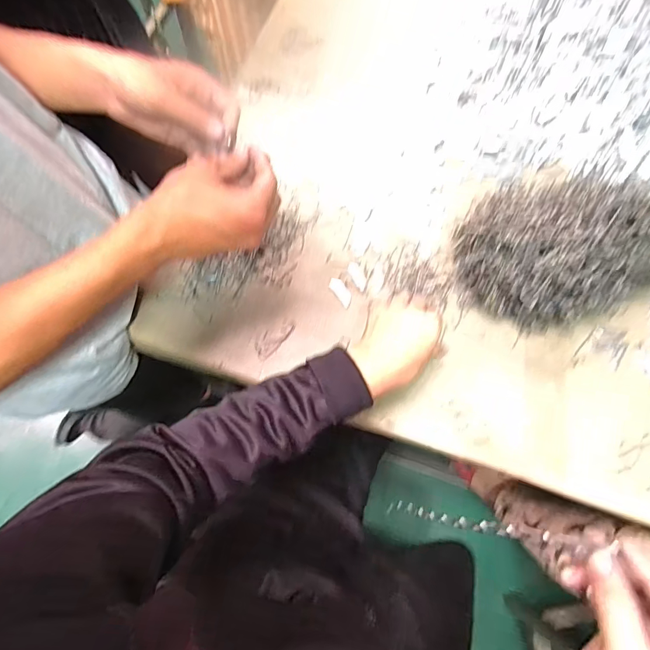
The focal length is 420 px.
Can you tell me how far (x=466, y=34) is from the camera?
0.633m

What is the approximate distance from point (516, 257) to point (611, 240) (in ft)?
0.302

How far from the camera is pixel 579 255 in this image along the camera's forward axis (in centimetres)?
41.1

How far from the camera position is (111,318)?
0.443m

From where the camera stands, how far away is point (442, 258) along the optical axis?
1.697 ft

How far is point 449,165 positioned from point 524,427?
351 mm

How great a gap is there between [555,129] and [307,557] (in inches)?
25.17

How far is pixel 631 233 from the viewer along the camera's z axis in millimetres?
420

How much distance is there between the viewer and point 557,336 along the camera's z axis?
0.491 metres

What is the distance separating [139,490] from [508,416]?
37.4cm

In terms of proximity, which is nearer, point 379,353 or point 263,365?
point 379,353

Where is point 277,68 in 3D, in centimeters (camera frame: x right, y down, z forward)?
(-7.2, -39.2, 62.6)

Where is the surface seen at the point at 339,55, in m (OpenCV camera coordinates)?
(0.022, -0.419, 0.635)

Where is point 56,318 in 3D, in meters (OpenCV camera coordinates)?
(-0.185, -0.005, 0.288)

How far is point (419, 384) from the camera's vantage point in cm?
47.4

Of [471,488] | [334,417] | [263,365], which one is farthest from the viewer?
[471,488]

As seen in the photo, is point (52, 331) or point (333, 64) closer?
point (52, 331)

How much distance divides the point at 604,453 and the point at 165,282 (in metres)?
0.540

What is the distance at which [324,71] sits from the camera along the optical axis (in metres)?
0.628

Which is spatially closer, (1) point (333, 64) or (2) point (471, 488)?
(1) point (333, 64)

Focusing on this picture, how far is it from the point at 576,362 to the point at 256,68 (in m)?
0.603

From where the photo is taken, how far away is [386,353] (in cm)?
39.0

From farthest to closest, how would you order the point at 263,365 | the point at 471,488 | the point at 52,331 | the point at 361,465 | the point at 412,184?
1. the point at 471,488
2. the point at 361,465
3. the point at 412,184
4. the point at 263,365
5. the point at 52,331
